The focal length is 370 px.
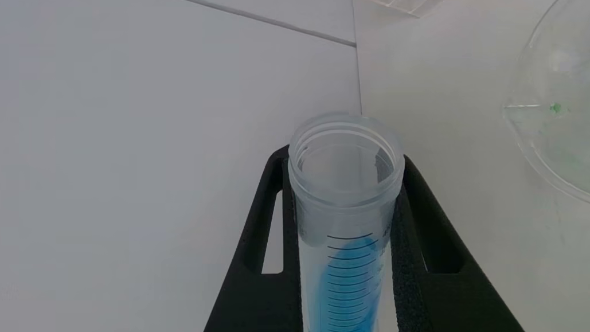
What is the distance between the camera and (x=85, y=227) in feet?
0.89

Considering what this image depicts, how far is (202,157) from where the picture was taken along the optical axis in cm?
31.9

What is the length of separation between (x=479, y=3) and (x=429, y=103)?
0.286ft

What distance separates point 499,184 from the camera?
0.27 m

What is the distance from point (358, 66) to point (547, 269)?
27.7 cm

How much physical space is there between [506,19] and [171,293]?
0.32 metres

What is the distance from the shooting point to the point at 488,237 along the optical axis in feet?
0.88

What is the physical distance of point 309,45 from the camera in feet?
1.30

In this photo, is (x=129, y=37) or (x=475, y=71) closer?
(x=475, y=71)

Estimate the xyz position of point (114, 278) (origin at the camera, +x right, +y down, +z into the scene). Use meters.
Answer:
(-0.131, 0.082, 0.271)

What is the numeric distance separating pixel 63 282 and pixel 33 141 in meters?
0.10

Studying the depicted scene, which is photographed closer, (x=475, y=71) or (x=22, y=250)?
(x=22, y=250)

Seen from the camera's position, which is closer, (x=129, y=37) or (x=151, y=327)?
(x=151, y=327)

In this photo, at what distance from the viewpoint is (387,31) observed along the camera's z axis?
14.94 inches

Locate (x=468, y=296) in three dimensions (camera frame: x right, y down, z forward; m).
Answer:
(0.033, 0.025, 0.069)

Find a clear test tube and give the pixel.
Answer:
[345, 211]

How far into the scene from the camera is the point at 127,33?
31.6 cm

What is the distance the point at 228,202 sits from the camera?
0.32 m
